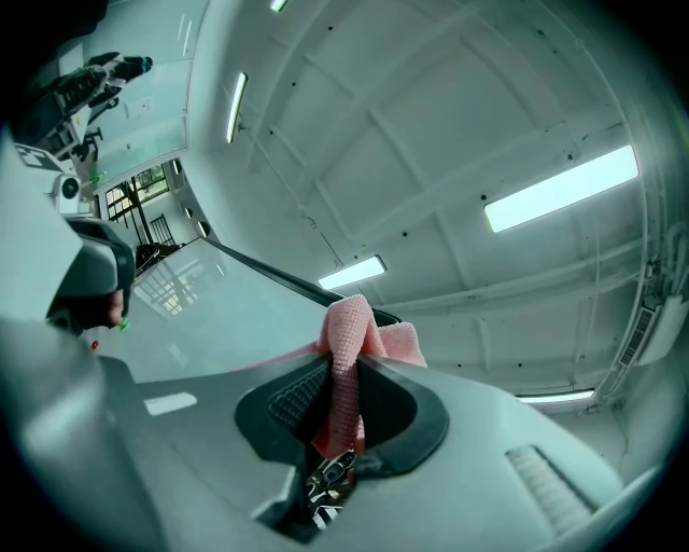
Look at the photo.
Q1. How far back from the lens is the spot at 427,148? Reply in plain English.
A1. Measured from the camera, the spot at 427,148 is 143.2 cm away.

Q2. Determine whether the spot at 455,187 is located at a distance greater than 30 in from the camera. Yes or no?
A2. yes

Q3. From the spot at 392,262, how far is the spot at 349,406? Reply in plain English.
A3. The 3D distance between the spot at 392,262 and the spot at 349,406 comes to 254.5 cm.

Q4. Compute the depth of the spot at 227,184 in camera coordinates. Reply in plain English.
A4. From the lens, the spot at 227,184 is about 299.6 cm away.

